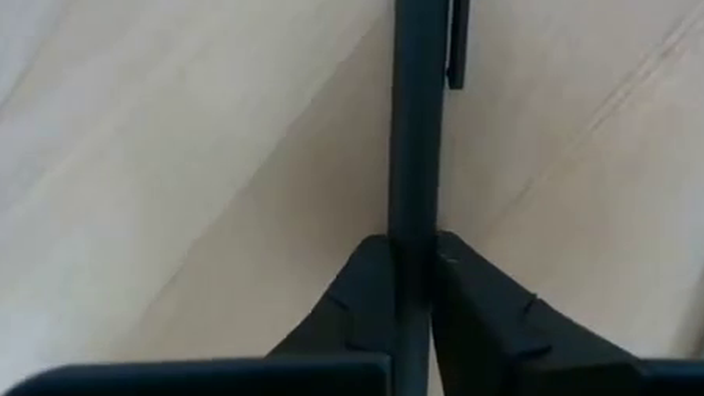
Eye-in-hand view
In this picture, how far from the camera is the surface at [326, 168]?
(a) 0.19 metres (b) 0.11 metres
b

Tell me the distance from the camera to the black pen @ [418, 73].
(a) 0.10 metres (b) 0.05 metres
a

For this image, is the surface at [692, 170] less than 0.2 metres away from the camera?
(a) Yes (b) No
a

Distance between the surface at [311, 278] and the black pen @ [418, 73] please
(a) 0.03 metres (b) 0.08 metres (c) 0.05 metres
c

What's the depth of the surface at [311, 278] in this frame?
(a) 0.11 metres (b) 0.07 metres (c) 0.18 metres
a

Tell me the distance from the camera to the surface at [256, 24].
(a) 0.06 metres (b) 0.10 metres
b

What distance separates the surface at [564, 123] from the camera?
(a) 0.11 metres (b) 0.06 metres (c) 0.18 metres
a

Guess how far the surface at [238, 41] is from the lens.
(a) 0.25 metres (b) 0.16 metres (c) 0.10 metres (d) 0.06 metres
c

